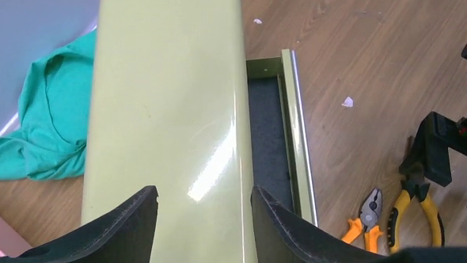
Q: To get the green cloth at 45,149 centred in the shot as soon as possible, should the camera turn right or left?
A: Left
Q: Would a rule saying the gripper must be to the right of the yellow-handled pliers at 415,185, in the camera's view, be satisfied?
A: No
